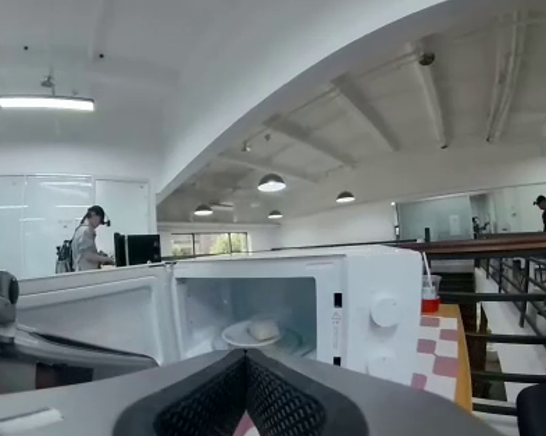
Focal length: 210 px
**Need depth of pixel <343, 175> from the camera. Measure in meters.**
5.70

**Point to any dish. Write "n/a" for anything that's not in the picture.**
<254, 335>

